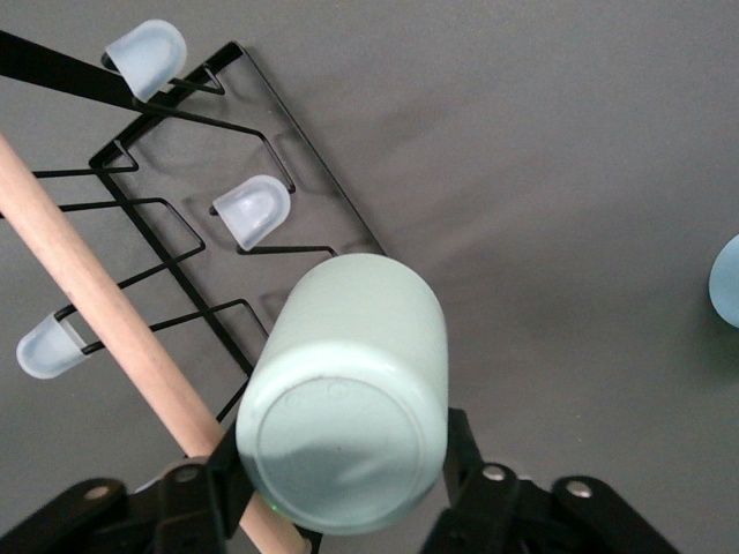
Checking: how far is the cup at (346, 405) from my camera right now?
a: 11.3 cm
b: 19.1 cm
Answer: a
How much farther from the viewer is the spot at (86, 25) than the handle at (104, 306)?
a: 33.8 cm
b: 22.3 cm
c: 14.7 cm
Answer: c
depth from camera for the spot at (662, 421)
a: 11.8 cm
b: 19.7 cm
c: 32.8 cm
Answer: c
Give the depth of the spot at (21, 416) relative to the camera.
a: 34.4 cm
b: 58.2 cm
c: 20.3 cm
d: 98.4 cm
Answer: a
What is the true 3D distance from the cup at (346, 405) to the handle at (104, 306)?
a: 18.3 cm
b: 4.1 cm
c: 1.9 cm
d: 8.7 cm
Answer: d
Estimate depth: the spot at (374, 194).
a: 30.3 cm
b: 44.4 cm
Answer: a
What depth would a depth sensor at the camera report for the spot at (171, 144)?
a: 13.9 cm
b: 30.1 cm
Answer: b
